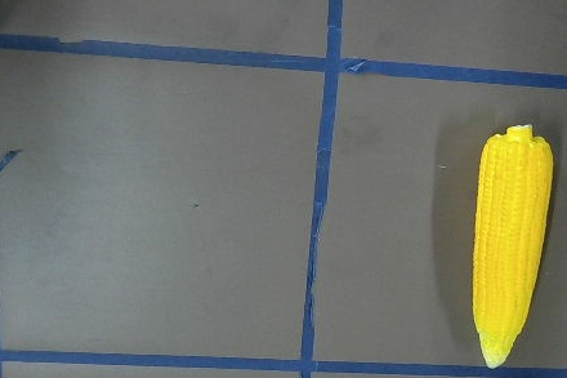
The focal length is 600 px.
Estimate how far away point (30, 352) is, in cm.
47.1
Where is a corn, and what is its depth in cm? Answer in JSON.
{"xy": [517, 159], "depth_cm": 41.4}
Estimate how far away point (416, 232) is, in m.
0.47
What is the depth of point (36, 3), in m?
0.41
